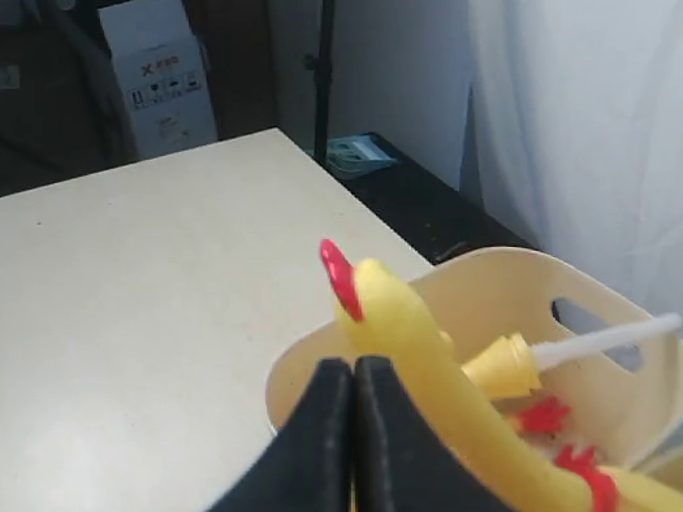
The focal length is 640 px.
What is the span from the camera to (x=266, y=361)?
1.923 feet

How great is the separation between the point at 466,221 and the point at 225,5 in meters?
1.029

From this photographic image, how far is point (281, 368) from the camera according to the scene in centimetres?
39.3

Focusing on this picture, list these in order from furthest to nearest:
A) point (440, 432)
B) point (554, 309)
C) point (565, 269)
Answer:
point (554, 309) → point (565, 269) → point (440, 432)

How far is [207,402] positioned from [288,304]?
0.135 meters

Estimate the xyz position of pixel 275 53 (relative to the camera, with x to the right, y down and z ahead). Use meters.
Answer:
(-0.195, -0.595, 1.870)

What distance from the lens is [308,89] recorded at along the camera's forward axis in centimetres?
176.3

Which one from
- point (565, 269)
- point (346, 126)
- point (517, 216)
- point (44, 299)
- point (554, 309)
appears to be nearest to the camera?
point (565, 269)

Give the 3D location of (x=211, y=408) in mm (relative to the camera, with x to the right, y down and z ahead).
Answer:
(-109, 128, 545)

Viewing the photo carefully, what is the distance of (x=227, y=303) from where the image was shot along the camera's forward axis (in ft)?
2.132

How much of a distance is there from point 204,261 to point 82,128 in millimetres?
1285

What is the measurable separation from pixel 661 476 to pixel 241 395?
333 mm

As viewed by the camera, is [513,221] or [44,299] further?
[513,221]

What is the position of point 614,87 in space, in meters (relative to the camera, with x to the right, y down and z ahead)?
(0.256, -0.158, 0.594)

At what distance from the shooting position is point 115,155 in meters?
1.835

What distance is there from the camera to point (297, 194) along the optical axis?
81.2 centimetres

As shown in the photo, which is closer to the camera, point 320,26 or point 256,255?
point 256,255

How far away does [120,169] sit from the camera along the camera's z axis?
864mm

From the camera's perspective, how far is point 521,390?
0.411 metres

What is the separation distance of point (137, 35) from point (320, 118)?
0.688 m

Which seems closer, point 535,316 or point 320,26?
point 535,316

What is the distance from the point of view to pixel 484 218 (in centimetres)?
108.2

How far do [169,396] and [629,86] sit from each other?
49.3cm
